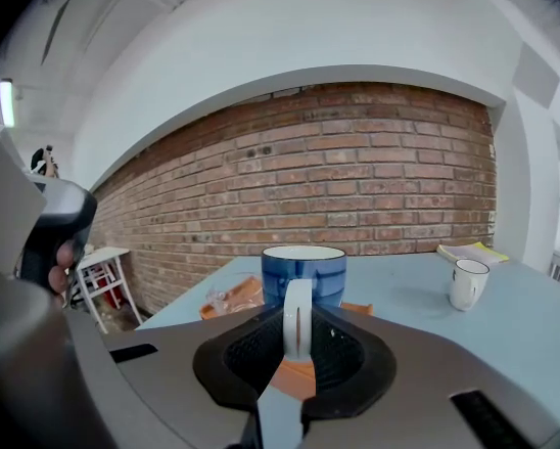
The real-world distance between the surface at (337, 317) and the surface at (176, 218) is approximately 960 millimeters.
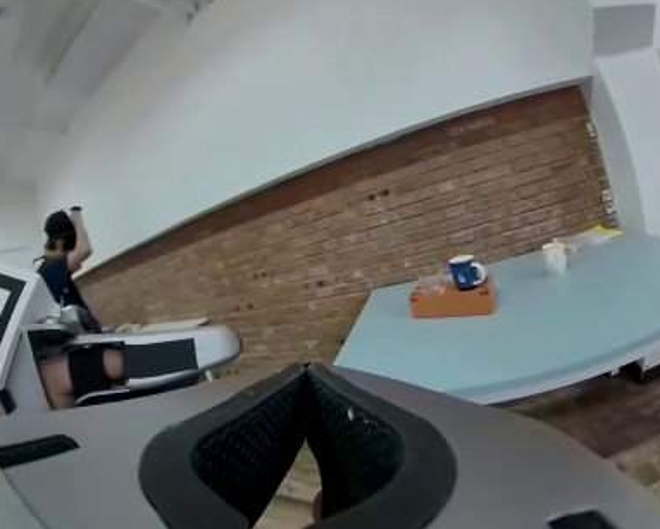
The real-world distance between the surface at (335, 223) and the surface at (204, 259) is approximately 954 millimeters.
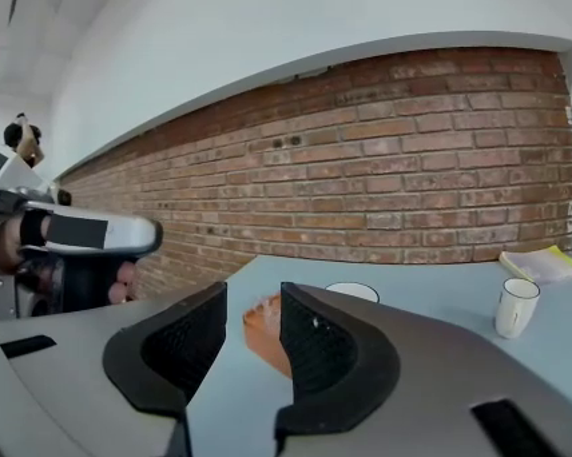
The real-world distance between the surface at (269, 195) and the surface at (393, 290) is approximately 515 millimeters.
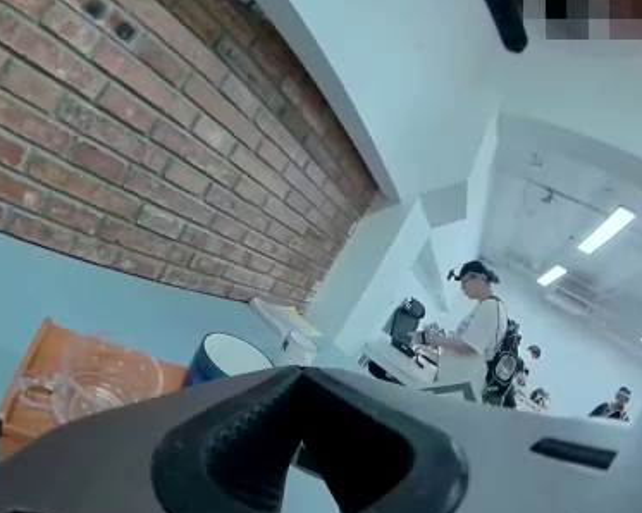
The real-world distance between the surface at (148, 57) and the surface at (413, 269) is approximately 2300 millimeters.
